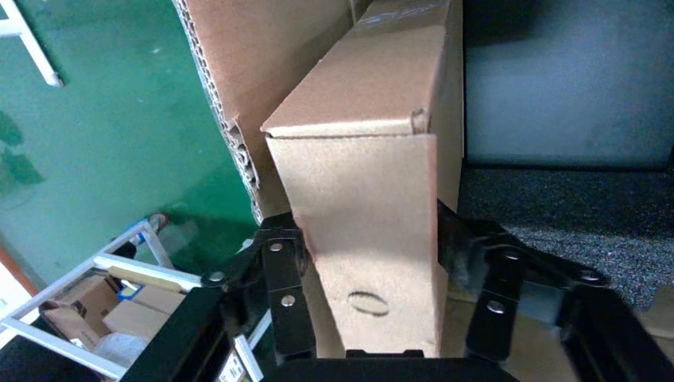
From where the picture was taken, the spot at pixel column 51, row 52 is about 0.994 m away.
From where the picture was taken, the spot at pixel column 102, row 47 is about 0.907 m away.
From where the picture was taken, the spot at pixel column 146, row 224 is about 1.239 m away.
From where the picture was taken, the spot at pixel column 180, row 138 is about 0.996 m away.
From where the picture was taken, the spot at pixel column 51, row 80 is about 1.050 m away.
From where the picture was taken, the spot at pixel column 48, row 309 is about 1.055 m away.
